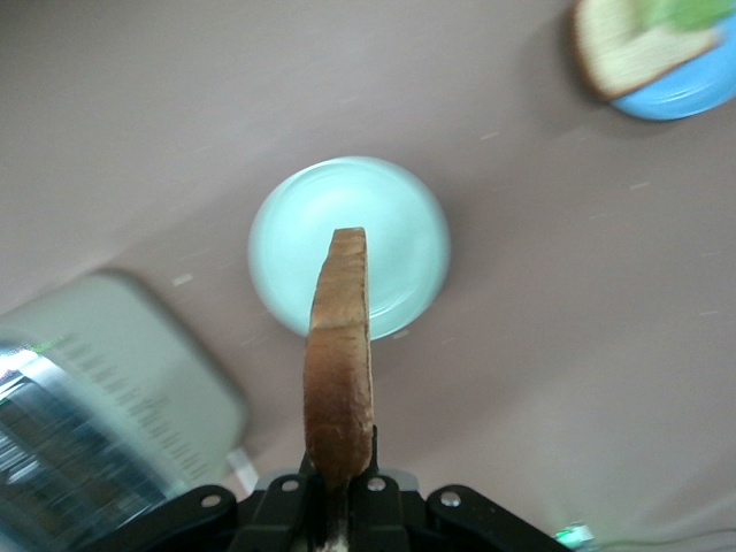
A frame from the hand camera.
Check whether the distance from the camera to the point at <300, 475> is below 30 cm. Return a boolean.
True
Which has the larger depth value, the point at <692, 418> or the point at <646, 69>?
point at <692, 418>
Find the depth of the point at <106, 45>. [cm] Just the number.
42.1
